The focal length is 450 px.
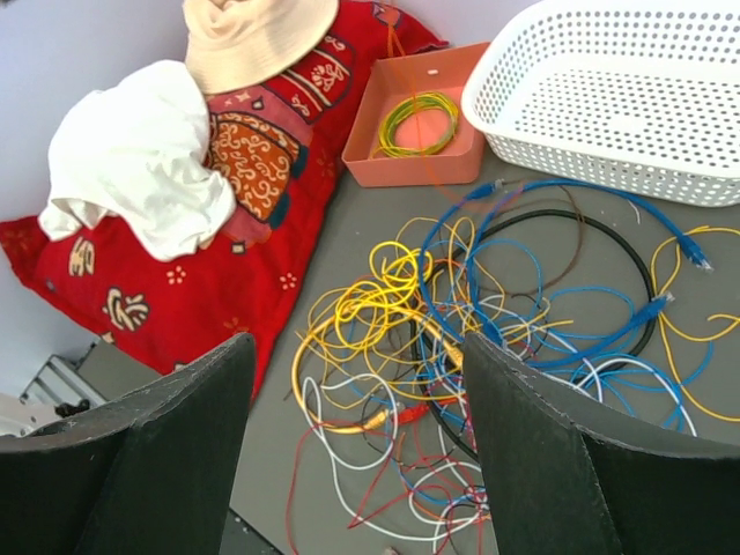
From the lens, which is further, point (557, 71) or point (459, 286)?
point (557, 71)

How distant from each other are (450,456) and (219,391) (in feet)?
1.288

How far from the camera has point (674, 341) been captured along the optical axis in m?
0.427

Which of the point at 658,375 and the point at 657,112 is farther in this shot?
the point at 657,112

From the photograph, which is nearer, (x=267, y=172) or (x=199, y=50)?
(x=267, y=172)

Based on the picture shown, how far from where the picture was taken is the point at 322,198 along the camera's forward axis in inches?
25.42

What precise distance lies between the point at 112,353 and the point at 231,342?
69.7cm

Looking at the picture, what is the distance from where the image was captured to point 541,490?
84 millimetres

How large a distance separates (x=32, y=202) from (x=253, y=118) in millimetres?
376

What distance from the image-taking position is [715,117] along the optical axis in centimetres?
51.4

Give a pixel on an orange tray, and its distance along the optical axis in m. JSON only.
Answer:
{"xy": [382, 116], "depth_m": 0.719}

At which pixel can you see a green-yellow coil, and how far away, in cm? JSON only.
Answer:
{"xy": [419, 121], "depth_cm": 69.1}

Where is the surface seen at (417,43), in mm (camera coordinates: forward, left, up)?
(709, -76, 375)

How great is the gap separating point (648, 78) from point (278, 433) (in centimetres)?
64.2

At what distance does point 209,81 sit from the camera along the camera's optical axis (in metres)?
0.637

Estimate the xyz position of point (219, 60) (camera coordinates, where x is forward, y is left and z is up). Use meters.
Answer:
(0.625, 0.210, 0.307)

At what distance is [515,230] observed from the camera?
54.7cm

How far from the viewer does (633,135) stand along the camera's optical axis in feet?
1.780

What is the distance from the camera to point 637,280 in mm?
466
